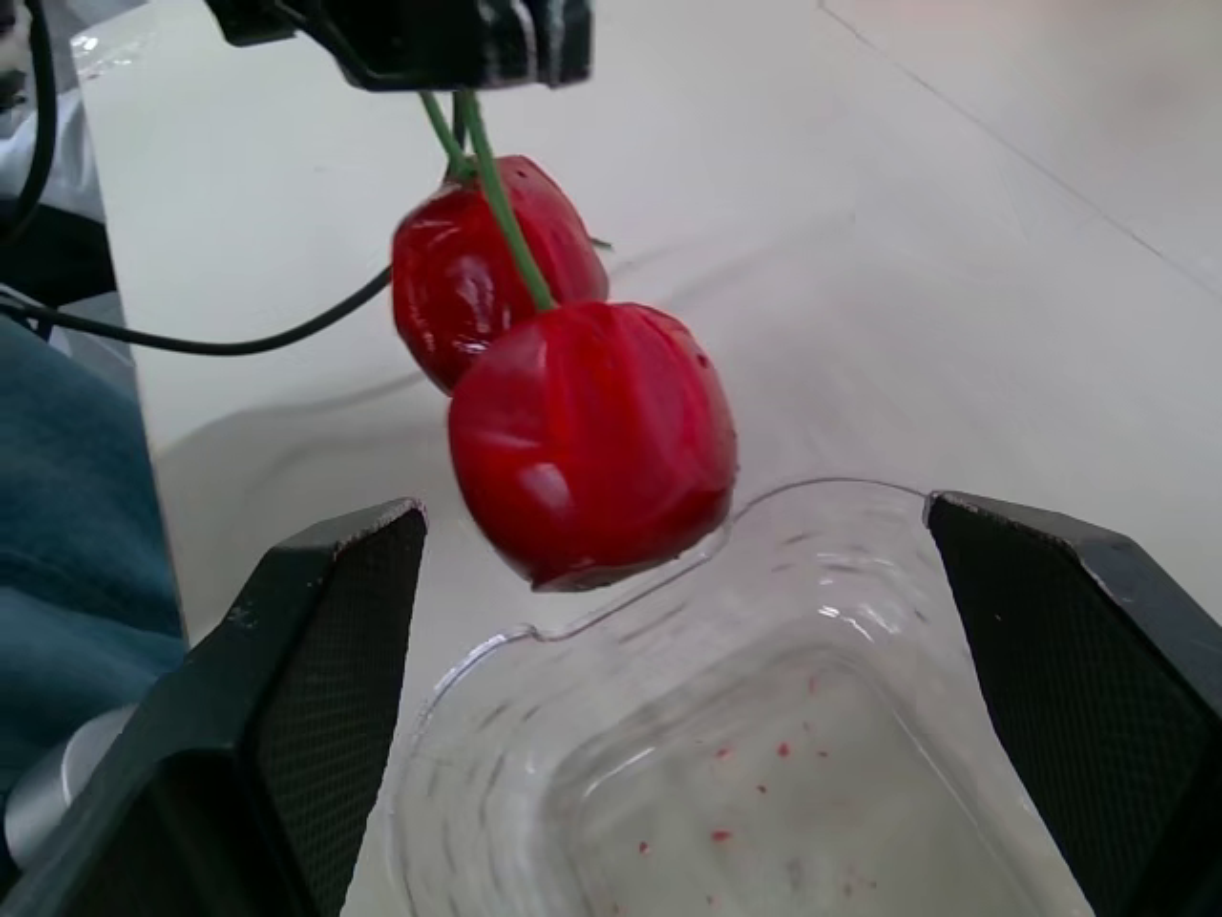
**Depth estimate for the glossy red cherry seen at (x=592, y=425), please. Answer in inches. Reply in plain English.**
The camera sees the glossy red cherry seen at (x=592, y=425) at a depth of 2.7 in.

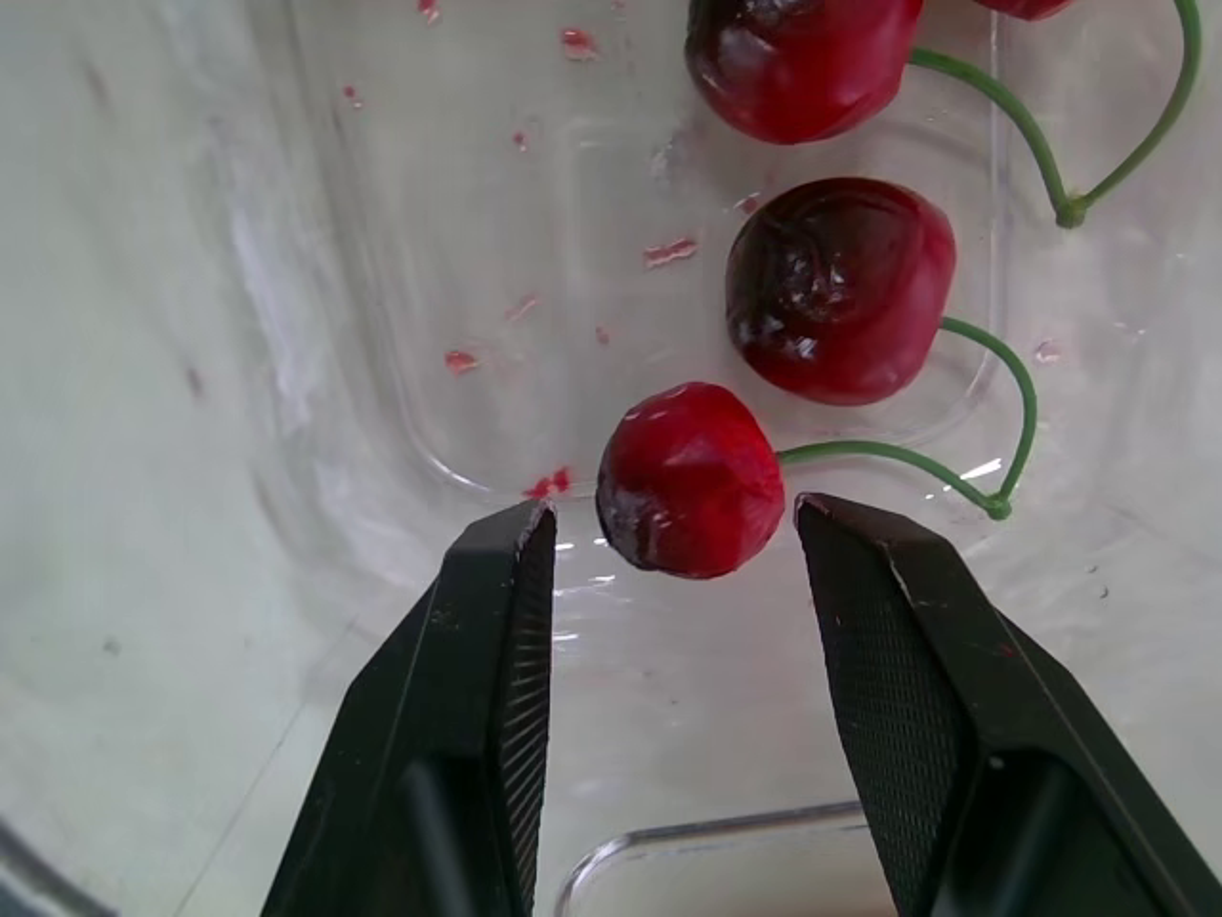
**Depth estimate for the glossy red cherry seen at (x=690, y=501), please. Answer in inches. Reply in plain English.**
The camera sees the glossy red cherry seen at (x=690, y=501) at a depth of 4.0 in.

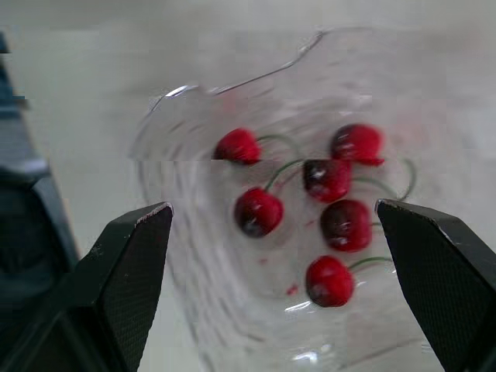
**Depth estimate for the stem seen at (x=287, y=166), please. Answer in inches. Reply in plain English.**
The camera sees the stem seen at (x=287, y=166) at a depth of 8.1 in.

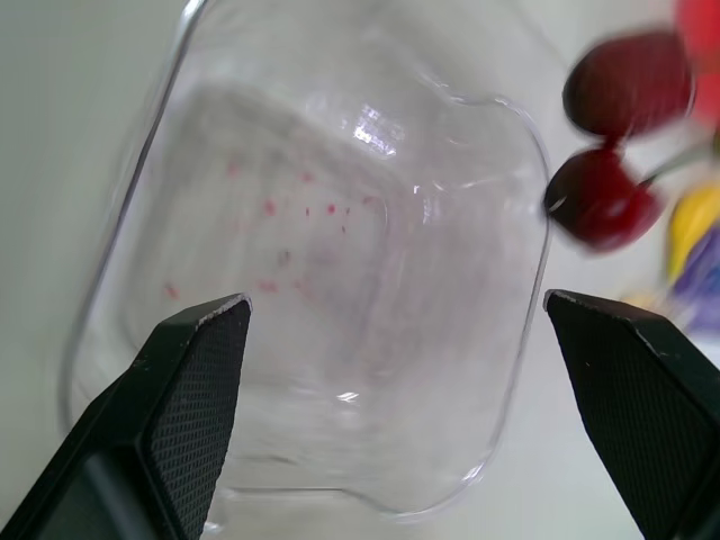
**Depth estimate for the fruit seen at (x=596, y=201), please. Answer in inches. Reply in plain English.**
The camera sees the fruit seen at (x=596, y=201) at a depth of 4.5 in.

